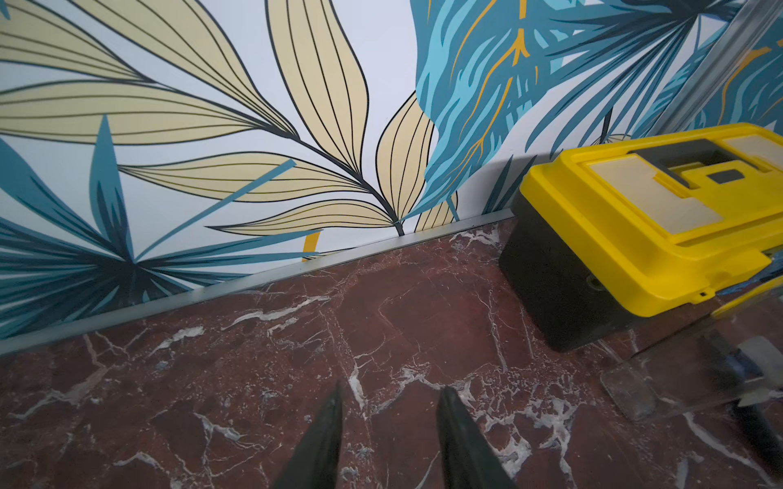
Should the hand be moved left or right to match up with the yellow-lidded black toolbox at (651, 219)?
right
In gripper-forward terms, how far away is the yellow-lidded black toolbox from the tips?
15.5 cm
